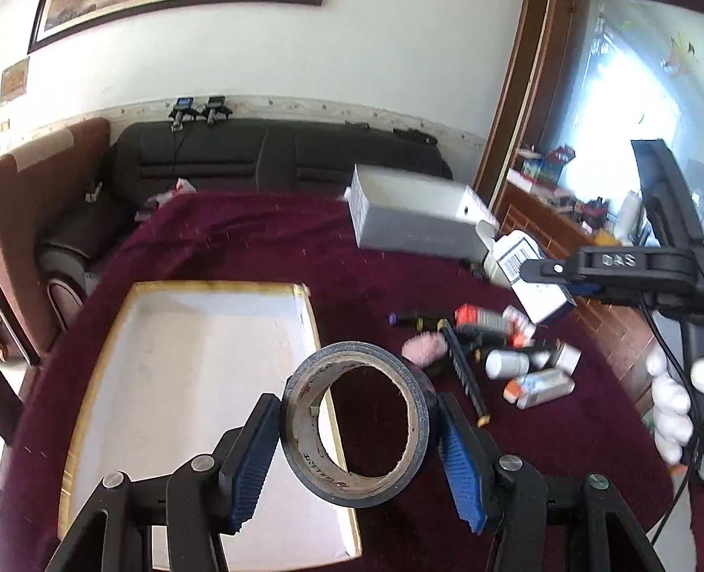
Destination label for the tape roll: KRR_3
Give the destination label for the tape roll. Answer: The destination label for the tape roll is KRR_3.
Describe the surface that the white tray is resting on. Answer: The tray is resting on a table covered with a dark maroon cloth.
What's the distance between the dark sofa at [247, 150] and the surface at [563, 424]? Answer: 1.57 metres
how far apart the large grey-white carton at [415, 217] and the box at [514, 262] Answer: 0.34 metres
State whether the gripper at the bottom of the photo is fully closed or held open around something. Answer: The gripper is held open around a roll of tape.
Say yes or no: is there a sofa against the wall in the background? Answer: Yes, there is a dark sofa against the wall.
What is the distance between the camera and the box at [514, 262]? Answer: 0.25 metres
